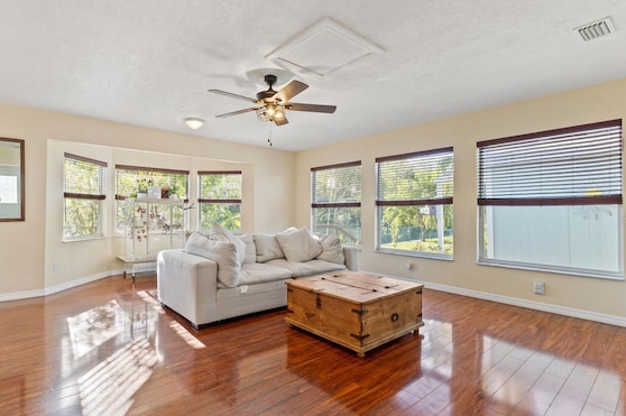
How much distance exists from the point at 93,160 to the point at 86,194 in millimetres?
571

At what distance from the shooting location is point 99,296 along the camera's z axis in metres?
4.08

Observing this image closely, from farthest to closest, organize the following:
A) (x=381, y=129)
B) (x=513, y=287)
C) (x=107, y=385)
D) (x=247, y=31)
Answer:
(x=381, y=129) > (x=513, y=287) > (x=247, y=31) > (x=107, y=385)

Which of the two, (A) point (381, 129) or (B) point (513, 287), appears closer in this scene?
(B) point (513, 287)

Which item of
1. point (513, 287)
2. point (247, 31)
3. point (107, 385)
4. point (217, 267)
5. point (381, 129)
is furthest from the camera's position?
point (381, 129)

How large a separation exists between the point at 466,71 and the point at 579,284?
2629 millimetres

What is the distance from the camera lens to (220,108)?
4.03m

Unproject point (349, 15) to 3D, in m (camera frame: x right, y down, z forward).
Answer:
(0.24, -1.30, 2.20)

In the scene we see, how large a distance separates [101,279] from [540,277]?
638 centimetres

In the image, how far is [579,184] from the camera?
362 cm

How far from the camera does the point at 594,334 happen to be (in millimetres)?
3039

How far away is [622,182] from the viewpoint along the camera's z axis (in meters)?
3.37

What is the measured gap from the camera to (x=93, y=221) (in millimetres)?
5259

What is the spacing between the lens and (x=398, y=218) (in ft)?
17.4

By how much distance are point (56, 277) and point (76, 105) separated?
2380mm

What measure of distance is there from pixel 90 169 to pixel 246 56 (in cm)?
403

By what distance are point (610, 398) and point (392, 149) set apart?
4.00 metres

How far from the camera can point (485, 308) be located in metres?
3.80

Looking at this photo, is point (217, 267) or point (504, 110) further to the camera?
point (504, 110)

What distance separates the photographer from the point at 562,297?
3.65 m

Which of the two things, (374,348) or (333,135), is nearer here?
(374,348)

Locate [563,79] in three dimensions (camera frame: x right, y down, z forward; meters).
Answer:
(2.53, -1.30, 3.35)

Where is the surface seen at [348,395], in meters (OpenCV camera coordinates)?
(0.22, 1.17, 1.94)
